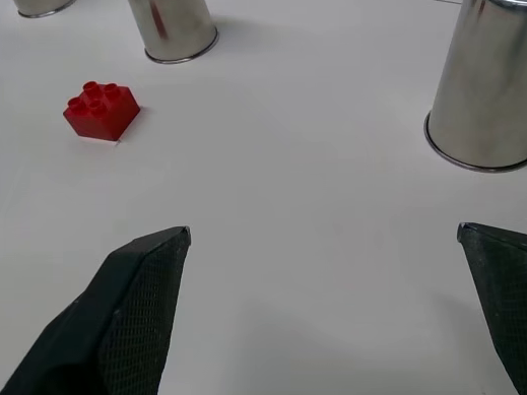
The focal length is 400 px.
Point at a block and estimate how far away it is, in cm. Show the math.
Pixel: (102, 111)
Endpoints: (81, 136), (119, 87)
Span in the image = √((119 − 81)² + (136 − 87)²) = 62 px
Actual span ≈ 3.9 cm
Distance = focal length × actual span ÷ span in the image = 400 × 3.9 ÷ 62 = 25.2 cm
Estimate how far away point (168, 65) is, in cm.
28.6
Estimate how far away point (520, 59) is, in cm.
15.6
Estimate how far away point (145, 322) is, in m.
0.072
